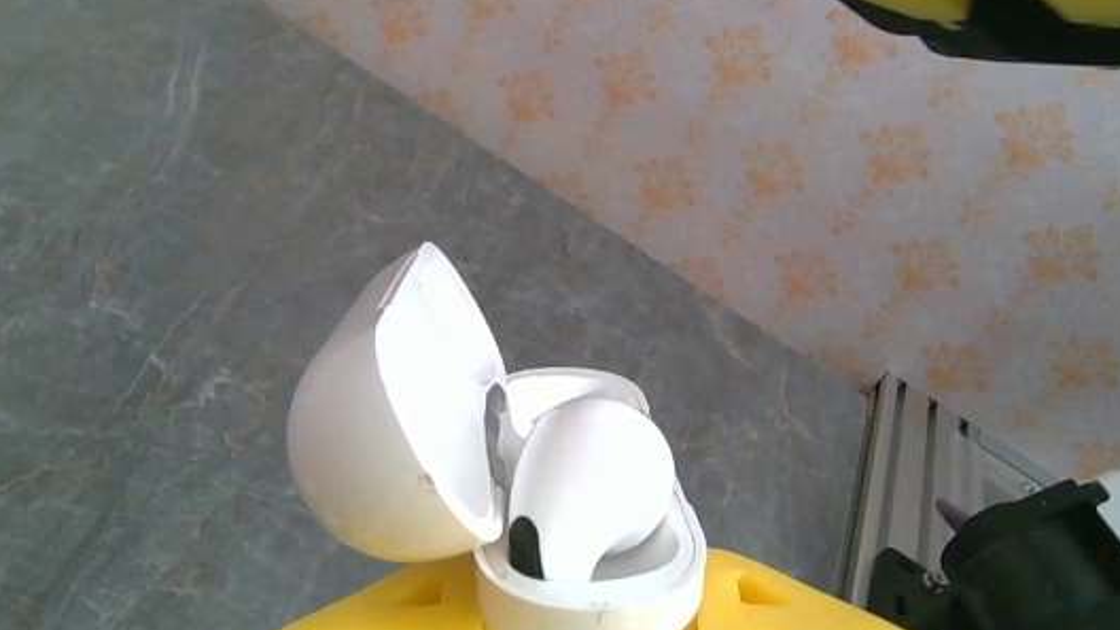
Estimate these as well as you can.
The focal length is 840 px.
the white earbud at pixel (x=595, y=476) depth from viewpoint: 7.4 cm
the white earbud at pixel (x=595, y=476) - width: 1.4 cm
